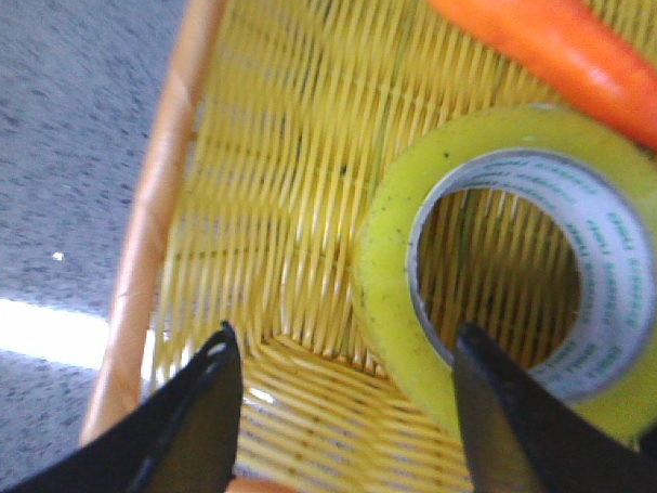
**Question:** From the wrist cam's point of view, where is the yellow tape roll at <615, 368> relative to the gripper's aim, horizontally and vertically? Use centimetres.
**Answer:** Right 9.0 centimetres; down 3.6 centimetres

